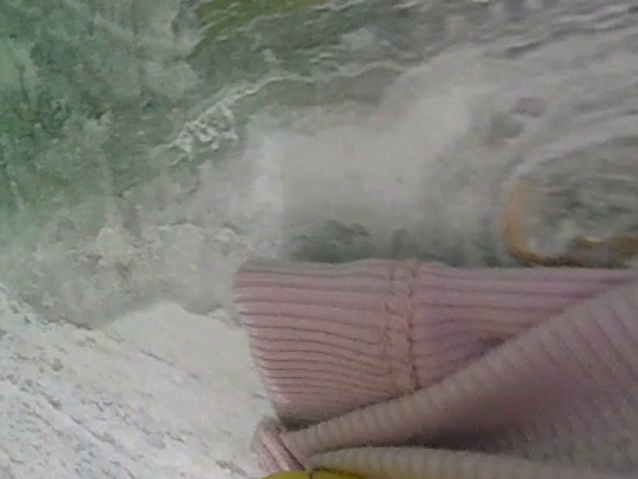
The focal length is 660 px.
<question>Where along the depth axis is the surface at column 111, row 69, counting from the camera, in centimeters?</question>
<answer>10.5cm</answer>
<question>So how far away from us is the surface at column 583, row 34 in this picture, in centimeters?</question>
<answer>7.0cm</answer>
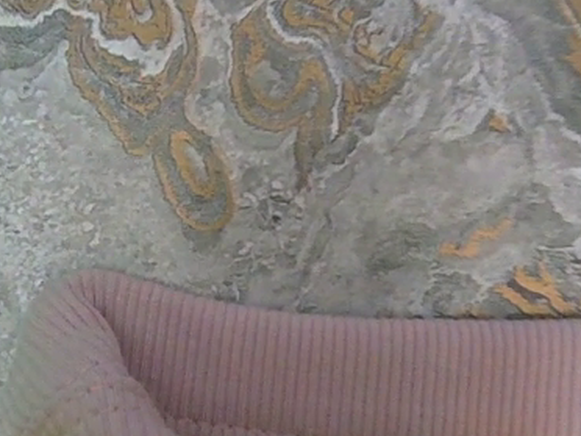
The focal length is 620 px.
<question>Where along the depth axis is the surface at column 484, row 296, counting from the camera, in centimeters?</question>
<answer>9.7cm</answer>
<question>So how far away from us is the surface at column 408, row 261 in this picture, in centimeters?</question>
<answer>9.6cm</answer>
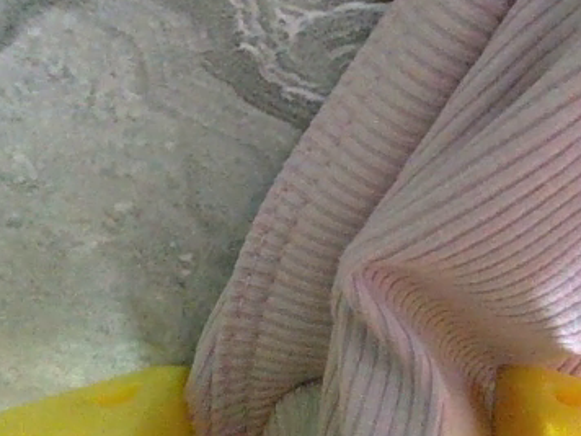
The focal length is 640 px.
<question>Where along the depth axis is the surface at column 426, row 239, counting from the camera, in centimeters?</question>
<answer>7.1cm</answer>
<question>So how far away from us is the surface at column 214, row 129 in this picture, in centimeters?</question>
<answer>7.4cm</answer>
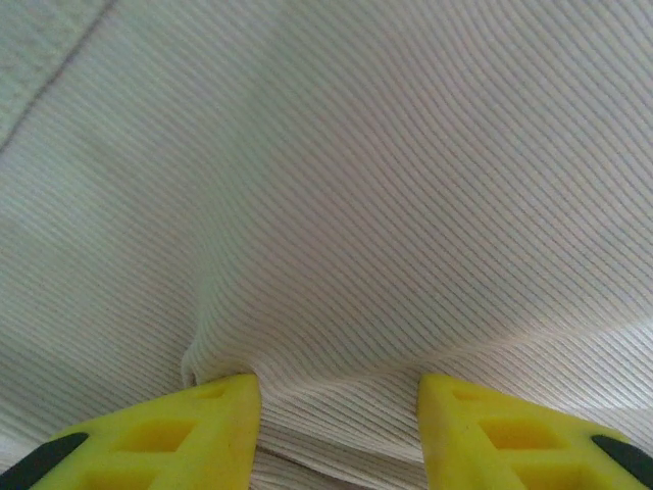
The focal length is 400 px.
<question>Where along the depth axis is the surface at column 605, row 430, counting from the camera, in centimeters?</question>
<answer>6.4cm</answer>
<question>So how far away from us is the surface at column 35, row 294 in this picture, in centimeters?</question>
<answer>8.2cm</answer>
